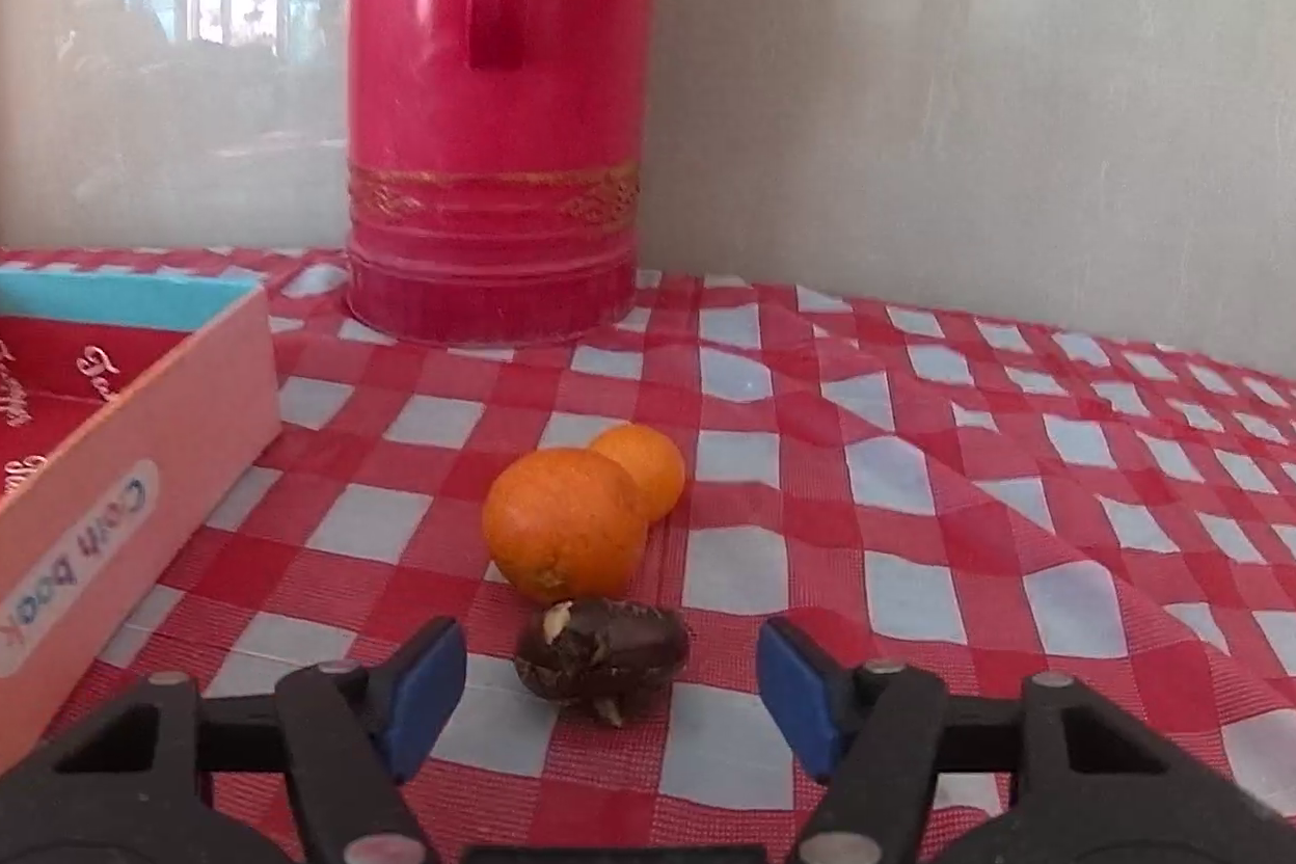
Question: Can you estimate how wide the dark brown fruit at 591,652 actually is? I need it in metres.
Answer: 0.033 m.

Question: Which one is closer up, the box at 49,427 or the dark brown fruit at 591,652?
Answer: The dark brown fruit.

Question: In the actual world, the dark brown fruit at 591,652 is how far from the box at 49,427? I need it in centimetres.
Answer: 25.2 cm.

